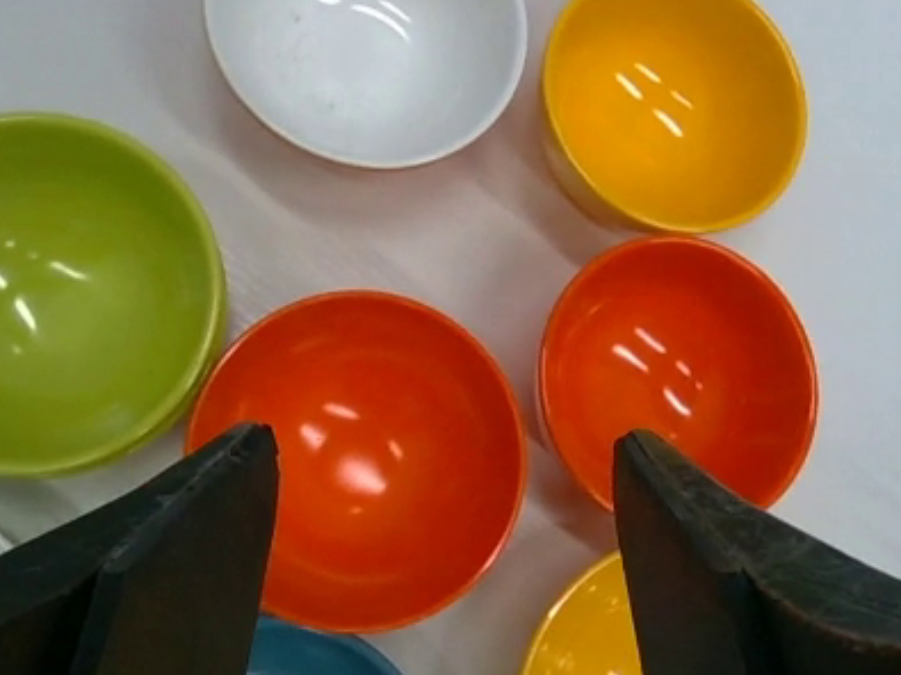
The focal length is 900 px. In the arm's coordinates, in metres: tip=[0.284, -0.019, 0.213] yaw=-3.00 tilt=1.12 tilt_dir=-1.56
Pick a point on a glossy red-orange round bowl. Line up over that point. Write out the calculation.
Glossy red-orange round bowl: at (388, 404)
Where the gripper would land: (335, 497)
Gap right in the picture ~ 0.017 m
Gap up in the picture ~ 0.033 m
Picture right, in the arm's axes = (cos(yaw), sin(yaw)) = (cos(-3.00), sin(-3.00)) = (-0.990, -0.141)
Picture up, in the arm's axes = (-sin(yaw), cos(yaw)) = (0.141, -0.990)
Move = gap right * picture right + gap up * picture up = 0.017 * (-0.990, -0.141) + 0.033 * (0.141, -0.990) = (-0.012, -0.035) m
Target = tip + move = (0.284, -0.019) + (-0.012, -0.035) = (0.272, -0.054) m
Length of the move = sqrt((-0.012)**2 + (-0.035)**2) = 0.037 m
Already lined up (within 0.02 m)? 0.037 >= 0.02, so no
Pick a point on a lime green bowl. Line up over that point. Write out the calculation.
Lime green bowl: at (23, 293)
Where the gripper would land: (335, 497)
Gap right in the picture ~ -0.105 m
Gap up in the picture ~ 0.065 m
Picture right, in the arm's axes = (cos(yaw), sin(yaw)) = (cos(-3.00), sin(-3.00)) = (-0.990, -0.141)
Picture up, in the arm's axes = (-sin(yaw), cos(yaw)) = (0.141, -0.990)
Move = gap right * picture right + gap up * picture up = -0.105 * (-0.990, -0.141) + 0.065 * (0.141, -0.990) = (0.113, -0.050) m
Target = tip + move = (0.284, -0.019) + (0.113, -0.050) = (0.397, -0.069) m
Length of the move = sqrt(0.113**2 + (-0.050)**2) = 0.124 m
Already lined up (within 0.02 m)? 0.124 >= 0.02, so no
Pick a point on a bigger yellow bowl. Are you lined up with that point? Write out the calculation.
Bigger yellow bowl: at (671, 80)
Where the gripper would land: (335, 497)
Gap right in the picture ~ 0.134 m
Gap up in the picture ~ 0.174 m
Picture right, in the arm's axes = (cos(yaw), sin(yaw)) = (cos(-3.00), sin(-3.00)) = (-0.990, -0.141)
Picture up, in the arm's axes = (-sin(yaw), cos(yaw)) = (0.141, -0.990)
Move = gap right * picture right + gap up * picture up = 0.134 * (-0.990, -0.141) + 0.174 * (0.141, -0.990) = (-0.108, -0.191) m
Target = tip + move = (0.284, -0.019) + (-0.108, -0.191) = (0.176, -0.210) m
Length of the move = sqrt((-0.108)**2 + (-0.191)**2) = 0.219 m
Lined up (within 0.02 m)? 0.219 >= 0.02, so no
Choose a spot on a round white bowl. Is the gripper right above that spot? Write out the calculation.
Round white bowl: at (363, 5)
Where the gripper would land: (335, 497)
Gap right in the picture ~ 0.006 m
Gap up in the picture ~ 0.198 m
Picture right, in the arm's axes = (cos(yaw), sin(yaw)) = (cos(-3.00), sin(-3.00)) = (-0.990, -0.141)
Picture up, in the arm's axes = (-sin(yaw), cos(yaw)) = (0.141, -0.990)
Move = gap right * picture right + gap up * picture up = 0.006 * (-0.990, -0.141) + 0.198 * (0.141, -0.990) = (0.022, -0.197) m
Target = tip + move = (0.284, -0.019) + (0.022, -0.197) = (0.306, -0.216) m
Length of the move = sqrt(0.022**2 + (-0.197)**2) = 0.198 m
Lined up (within 0.02 m)? 0.198 >= 0.02, so no
